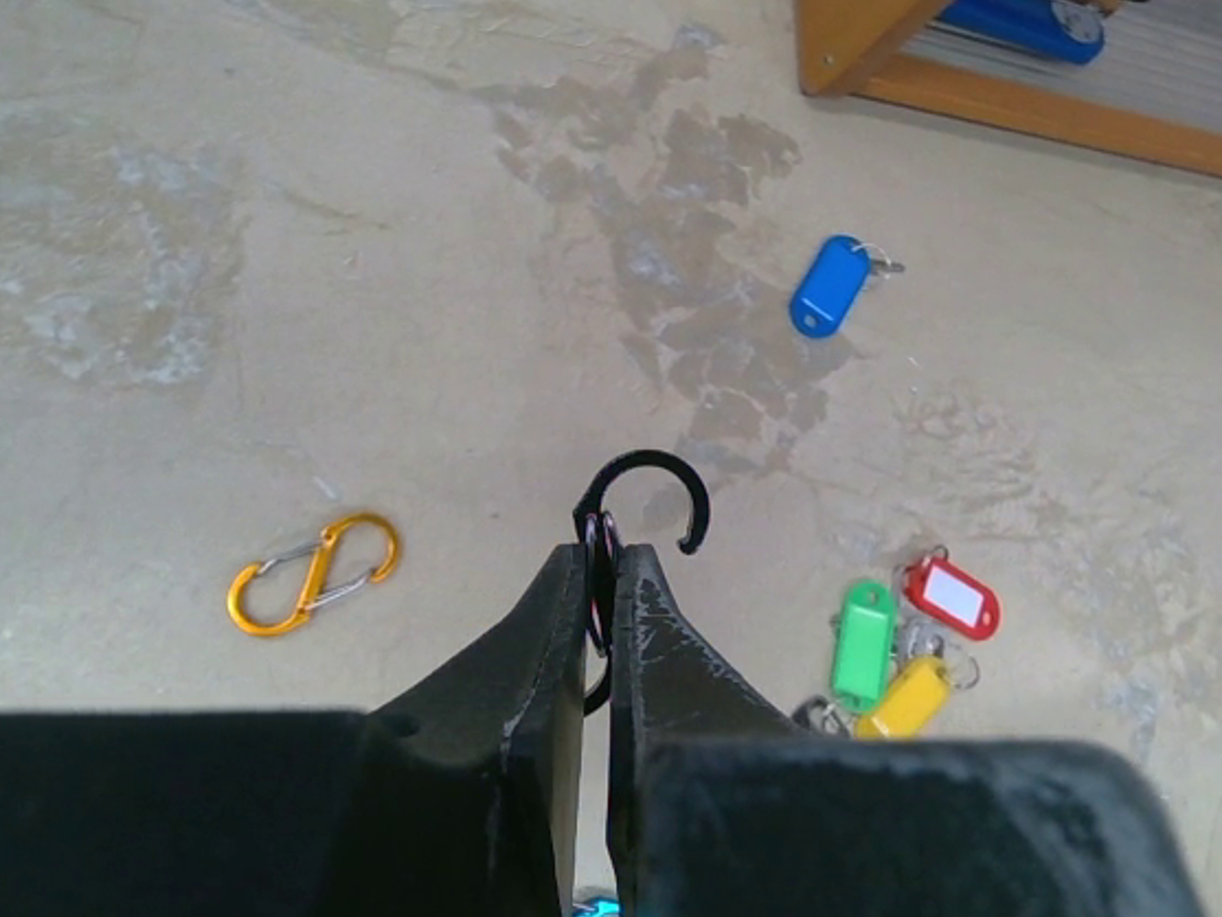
Q1. Would shifting the orange figure-eight metal clip at pixel (314, 597) a little to the right in the picture bring it closer to the yellow tag at pixel (918, 692) there?
A: no B: yes
A1. B: yes

Q2. Suppose something hits the orange figure-eight metal clip at pixel (314, 597) on the side next to the yellow tag at pixel (918, 692). Does the orange figure-eight metal clip at pixel (314, 597) move left or right in the image?
A: right B: left
A2. B: left

